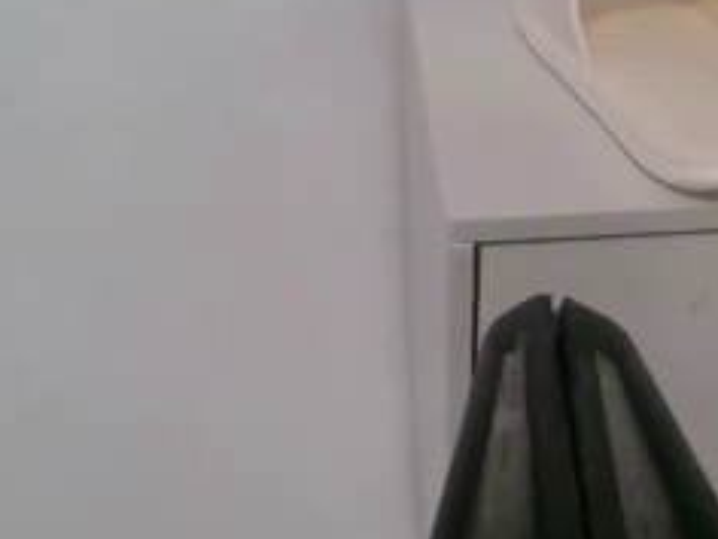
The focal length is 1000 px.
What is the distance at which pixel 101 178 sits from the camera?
0.52 meters

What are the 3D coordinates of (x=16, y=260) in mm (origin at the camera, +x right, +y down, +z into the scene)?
(-177, -3, 543)

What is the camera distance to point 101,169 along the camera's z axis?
516 millimetres

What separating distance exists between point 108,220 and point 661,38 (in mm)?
315

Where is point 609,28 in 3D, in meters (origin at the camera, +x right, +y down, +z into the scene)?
(0.082, -0.078, 0.323)

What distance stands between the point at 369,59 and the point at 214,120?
8.2 cm

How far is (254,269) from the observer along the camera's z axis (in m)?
0.55

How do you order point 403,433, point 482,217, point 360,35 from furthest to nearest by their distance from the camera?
point 403,433 > point 360,35 > point 482,217

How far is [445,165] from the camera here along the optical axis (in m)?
0.28

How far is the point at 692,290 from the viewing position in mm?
279

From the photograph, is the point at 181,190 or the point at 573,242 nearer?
the point at 573,242

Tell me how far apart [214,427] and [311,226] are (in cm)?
15.2

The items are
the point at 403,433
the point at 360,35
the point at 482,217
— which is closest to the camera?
the point at 482,217

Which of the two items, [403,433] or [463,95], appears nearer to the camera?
[463,95]

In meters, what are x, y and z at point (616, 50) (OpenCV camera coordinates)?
(0.081, -0.069, 0.312)

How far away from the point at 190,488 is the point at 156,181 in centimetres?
21.7

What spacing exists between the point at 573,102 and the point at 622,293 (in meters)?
0.07

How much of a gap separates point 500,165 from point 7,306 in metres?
0.36

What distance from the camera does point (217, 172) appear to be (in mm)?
518

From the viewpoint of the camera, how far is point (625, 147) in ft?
0.92

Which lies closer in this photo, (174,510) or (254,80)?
(254,80)

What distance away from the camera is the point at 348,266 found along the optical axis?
54.8 centimetres

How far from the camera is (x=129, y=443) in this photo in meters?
0.61
